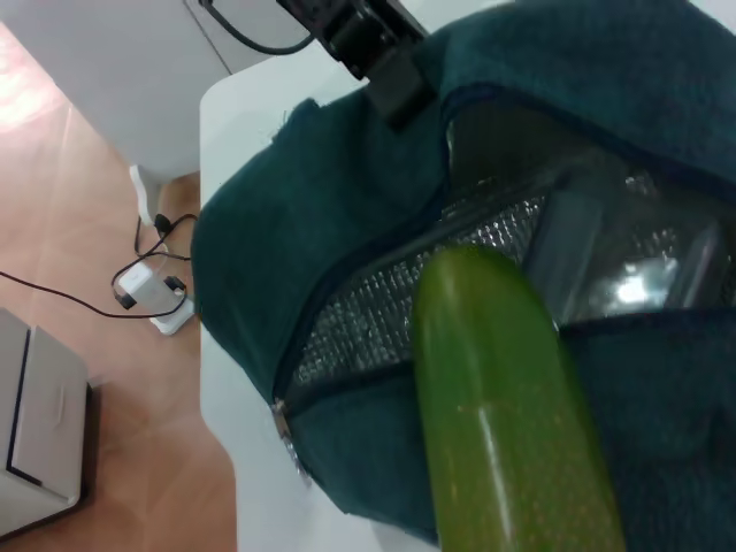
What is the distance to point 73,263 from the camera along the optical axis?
1.74 metres

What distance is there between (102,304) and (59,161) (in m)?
0.65

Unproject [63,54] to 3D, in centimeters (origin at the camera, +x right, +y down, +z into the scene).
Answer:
(-64.3, -46.2, 145.0)

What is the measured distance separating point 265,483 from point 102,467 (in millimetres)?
1079

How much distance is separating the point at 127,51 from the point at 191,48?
0.429 ft

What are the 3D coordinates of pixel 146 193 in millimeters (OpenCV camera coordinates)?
(-545, -202, 1668)

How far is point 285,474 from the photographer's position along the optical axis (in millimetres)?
411

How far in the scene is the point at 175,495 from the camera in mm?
1268

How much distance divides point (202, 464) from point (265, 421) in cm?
91.9

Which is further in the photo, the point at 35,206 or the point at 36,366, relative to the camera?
the point at 35,206

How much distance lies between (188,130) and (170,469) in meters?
0.77

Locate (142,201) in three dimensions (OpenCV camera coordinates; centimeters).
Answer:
(-55.5, -18.2, 166.4)

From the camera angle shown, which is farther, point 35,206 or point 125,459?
point 35,206

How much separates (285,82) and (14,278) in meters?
1.39

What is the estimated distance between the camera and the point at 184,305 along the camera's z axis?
149.8 cm

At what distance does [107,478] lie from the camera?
1.34 meters

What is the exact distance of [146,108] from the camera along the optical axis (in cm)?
156.6

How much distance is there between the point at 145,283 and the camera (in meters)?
1.42

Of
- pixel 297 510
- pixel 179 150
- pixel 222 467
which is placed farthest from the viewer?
pixel 179 150

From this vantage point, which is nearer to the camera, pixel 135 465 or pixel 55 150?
pixel 135 465

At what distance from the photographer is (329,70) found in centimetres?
65.9

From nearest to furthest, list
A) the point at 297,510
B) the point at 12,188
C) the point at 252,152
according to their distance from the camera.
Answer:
1. the point at 297,510
2. the point at 252,152
3. the point at 12,188

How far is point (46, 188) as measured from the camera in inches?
77.93
